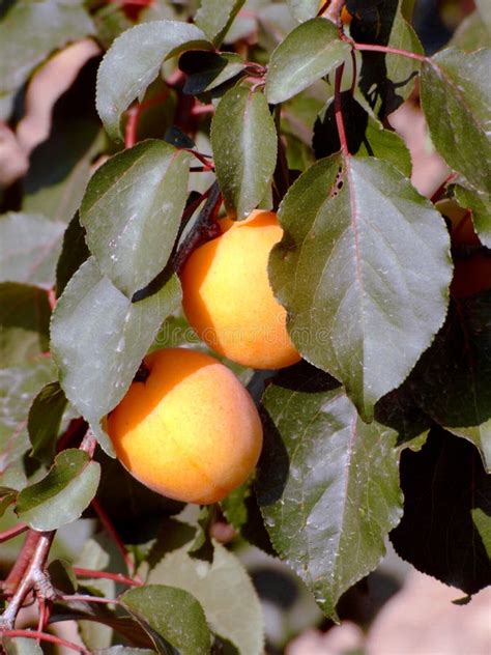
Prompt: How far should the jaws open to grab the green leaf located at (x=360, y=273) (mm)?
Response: Measured across, the green leaf located at (x=360, y=273) comes to 50 millimetres.

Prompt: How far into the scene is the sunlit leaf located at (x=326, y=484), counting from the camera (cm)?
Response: From the viewpoint of this photo, the sunlit leaf located at (x=326, y=484) is 44.7 centimetres away.

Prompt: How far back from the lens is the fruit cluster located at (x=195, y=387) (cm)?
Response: The fruit cluster located at (x=195, y=387) lies at roughly 42.3 centimetres from the camera.

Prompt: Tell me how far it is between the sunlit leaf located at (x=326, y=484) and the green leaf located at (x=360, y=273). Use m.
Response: A string stretched from the sunlit leaf located at (x=326, y=484) to the green leaf located at (x=360, y=273) would measure 0.078 metres.

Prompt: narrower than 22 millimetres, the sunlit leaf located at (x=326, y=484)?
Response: no

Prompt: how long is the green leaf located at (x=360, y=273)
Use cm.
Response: The span of the green leaf located at (x=360, y=273) along its longest direction is 7.3 centimetres.

